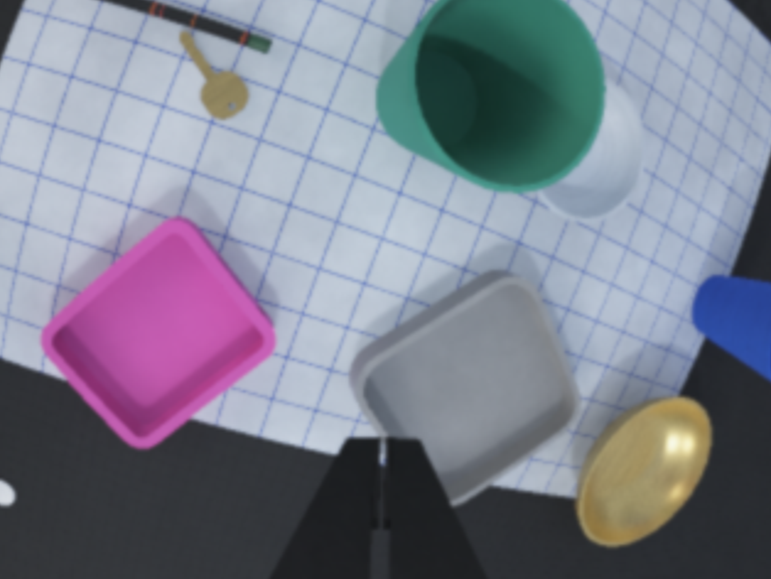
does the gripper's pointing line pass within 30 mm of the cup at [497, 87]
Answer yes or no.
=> No.
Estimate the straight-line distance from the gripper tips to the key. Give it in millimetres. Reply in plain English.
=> I estimate 222 mm.
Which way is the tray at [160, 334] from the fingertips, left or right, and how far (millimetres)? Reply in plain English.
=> Approximately 130 mm to the left.
